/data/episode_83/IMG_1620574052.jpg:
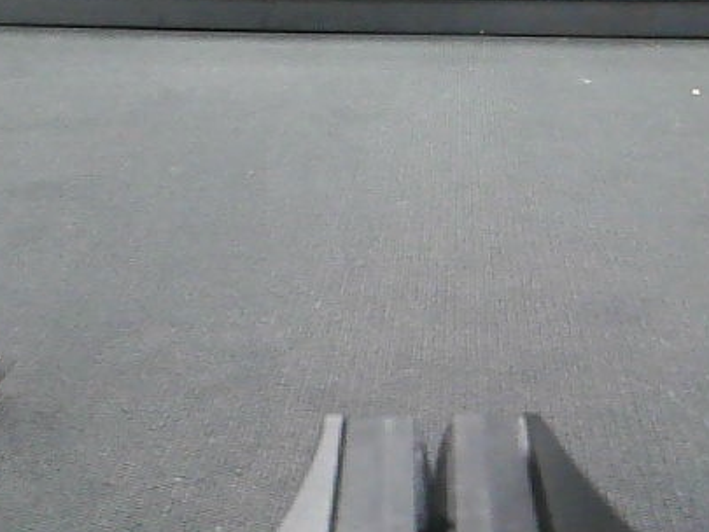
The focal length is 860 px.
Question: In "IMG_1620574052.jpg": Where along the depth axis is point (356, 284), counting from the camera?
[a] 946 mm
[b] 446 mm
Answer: b

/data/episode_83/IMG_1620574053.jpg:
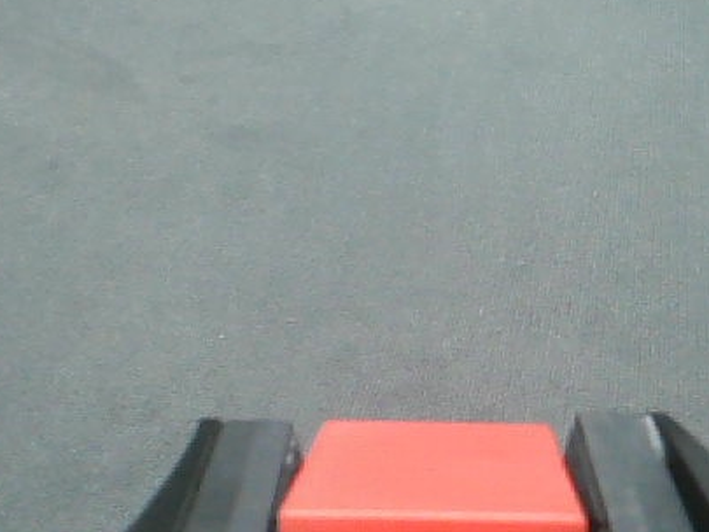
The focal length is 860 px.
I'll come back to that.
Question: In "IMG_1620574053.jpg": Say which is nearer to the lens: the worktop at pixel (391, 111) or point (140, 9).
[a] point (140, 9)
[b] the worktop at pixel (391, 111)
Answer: b

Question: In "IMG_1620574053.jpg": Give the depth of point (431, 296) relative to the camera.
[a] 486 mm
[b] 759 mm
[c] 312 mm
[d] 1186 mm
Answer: a

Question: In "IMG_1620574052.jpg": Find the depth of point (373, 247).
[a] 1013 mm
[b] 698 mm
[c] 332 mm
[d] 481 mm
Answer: d

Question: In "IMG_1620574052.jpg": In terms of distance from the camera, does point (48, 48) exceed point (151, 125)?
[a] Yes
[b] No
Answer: a

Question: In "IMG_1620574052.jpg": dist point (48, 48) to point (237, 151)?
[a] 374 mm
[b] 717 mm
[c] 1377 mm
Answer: a

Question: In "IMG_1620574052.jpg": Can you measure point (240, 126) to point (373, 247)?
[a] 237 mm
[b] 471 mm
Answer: a

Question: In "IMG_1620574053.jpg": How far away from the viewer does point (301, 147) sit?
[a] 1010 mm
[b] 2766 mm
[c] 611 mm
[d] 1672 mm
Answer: c

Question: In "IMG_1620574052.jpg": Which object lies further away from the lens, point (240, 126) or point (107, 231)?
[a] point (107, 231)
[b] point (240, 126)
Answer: b

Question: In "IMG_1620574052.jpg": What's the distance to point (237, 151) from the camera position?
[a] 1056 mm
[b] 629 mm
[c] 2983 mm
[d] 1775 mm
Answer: b

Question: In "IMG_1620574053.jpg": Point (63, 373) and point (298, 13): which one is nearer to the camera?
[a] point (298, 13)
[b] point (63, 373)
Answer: b

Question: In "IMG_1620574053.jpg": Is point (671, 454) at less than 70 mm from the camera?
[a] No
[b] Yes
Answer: a

